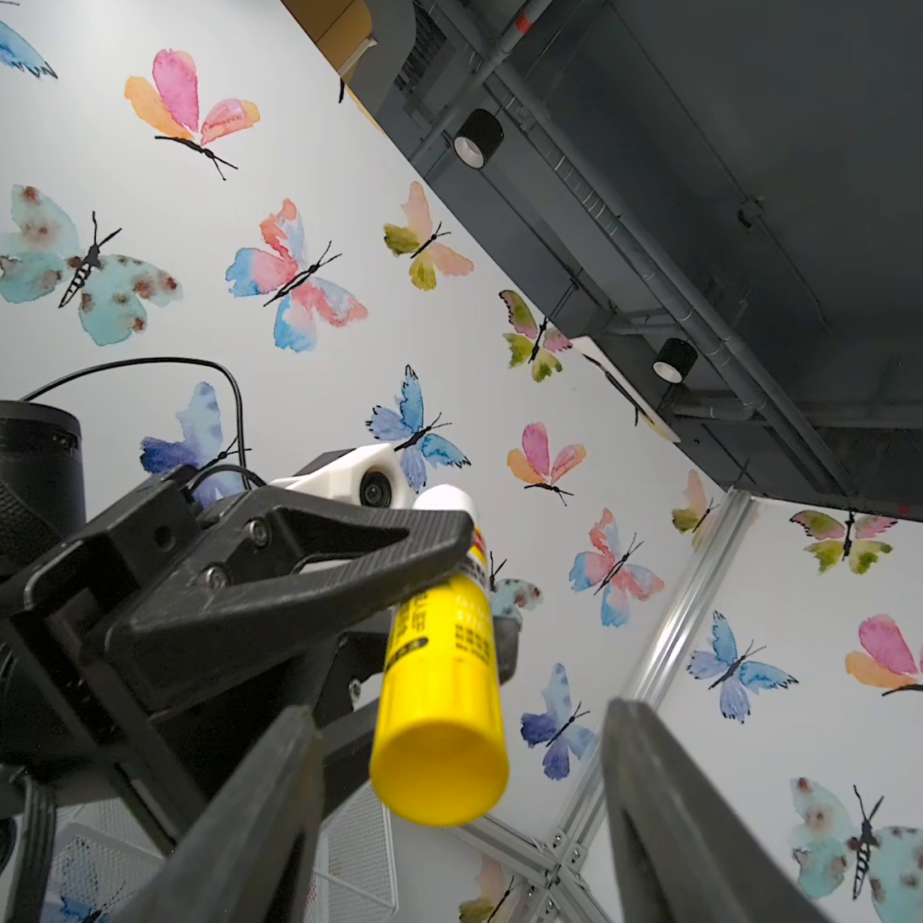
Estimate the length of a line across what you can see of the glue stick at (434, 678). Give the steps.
Physical size ≈ 2.1 cm
Edges: (381, 685), (496, 672)
Apparent size = sqrt((496 - 381)^2 + (685 - 672)^2) = 116 px
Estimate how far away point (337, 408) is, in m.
0.641
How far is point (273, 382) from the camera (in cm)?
60.8
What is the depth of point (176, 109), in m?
0.546
